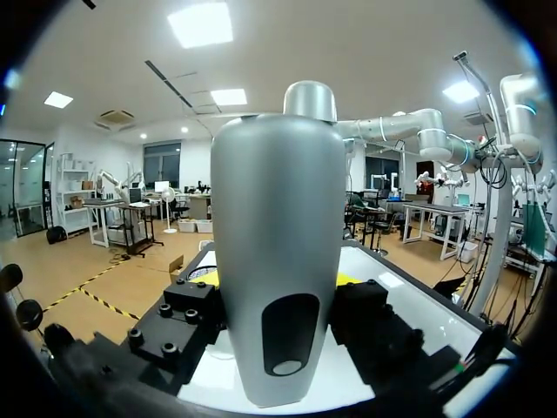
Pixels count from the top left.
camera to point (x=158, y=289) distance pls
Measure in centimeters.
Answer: 141.1 cm
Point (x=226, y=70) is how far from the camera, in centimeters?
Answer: 201.6 cm
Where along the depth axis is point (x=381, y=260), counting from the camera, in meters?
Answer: 0.545 m
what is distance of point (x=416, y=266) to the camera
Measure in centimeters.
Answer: 187.3 cm
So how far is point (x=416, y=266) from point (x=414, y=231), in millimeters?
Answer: 2115 mm
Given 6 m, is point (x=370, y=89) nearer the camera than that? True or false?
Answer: true
